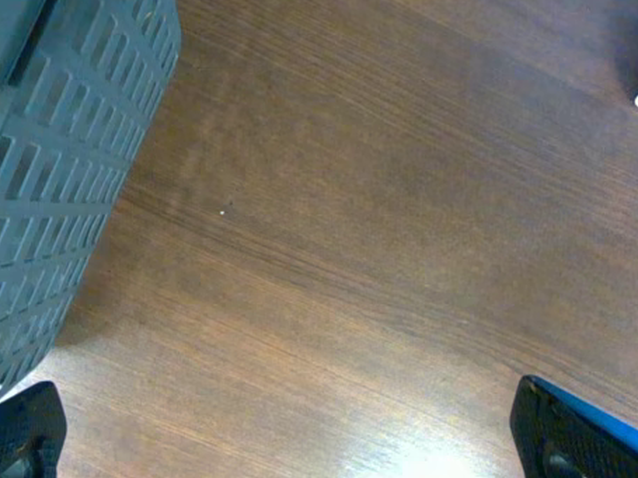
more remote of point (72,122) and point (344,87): Point (344,87).
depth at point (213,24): 41.0 cm.
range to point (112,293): 40.6 cm.
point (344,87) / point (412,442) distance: 33.9 cm.
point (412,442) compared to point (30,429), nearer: Point (30,429).
